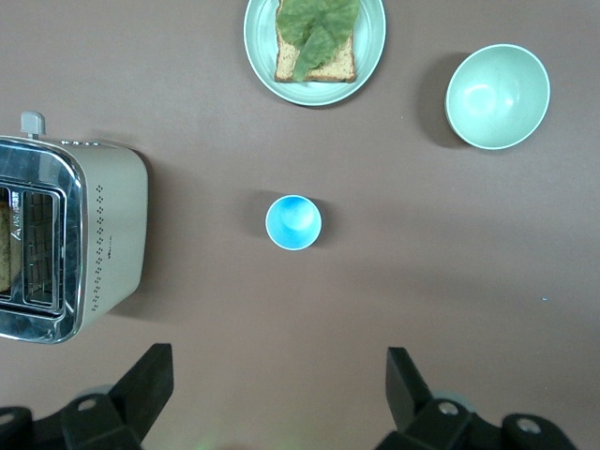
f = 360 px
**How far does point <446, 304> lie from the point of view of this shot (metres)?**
0.601

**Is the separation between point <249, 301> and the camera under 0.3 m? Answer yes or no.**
No

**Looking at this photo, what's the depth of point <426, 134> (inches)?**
21.6

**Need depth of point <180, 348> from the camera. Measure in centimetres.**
64.2

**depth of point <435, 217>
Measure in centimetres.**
57.3

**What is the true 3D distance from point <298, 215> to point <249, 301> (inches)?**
6.8

